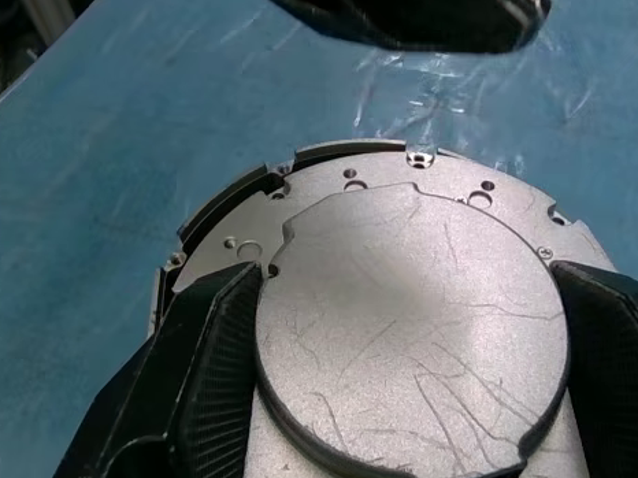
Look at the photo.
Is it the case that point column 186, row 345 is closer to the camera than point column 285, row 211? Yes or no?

Yes

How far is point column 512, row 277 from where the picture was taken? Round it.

9 cm

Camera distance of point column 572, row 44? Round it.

21 cm

